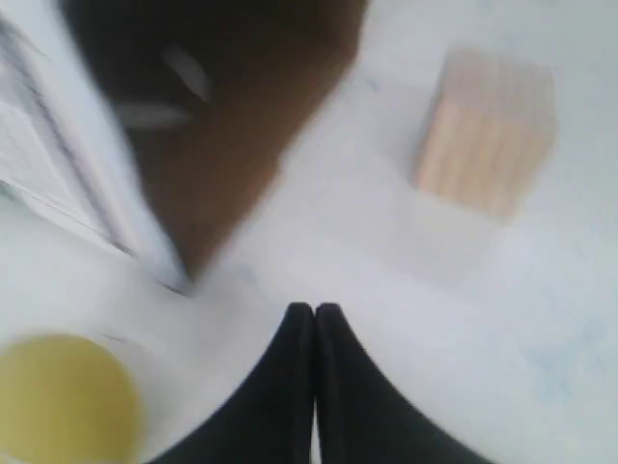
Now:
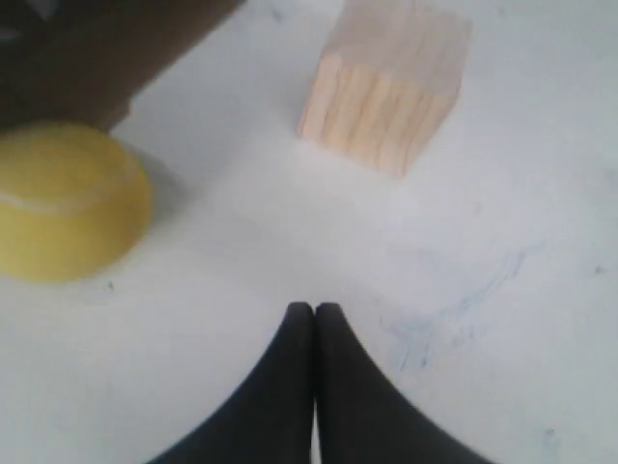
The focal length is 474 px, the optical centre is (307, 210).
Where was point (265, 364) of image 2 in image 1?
on the gripper
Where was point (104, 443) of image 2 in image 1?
hidden
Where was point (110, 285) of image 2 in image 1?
hidden
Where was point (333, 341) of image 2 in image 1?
on the gripper
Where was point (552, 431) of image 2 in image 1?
out of view
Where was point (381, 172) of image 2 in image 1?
[490, 215]
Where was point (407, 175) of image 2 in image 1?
[510, 217]
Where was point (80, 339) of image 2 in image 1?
hidden
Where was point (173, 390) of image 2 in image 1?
hidden
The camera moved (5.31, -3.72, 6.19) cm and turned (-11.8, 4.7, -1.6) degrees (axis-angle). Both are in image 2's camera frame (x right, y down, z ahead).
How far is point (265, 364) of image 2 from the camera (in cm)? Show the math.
In image 1: it moves with the camera, so can't triangulate
Depth by eye: about 8.6 cm
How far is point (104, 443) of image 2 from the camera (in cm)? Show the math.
In image 1: hidden, so can't triangulate
Depth by eye: about 15.8 cm
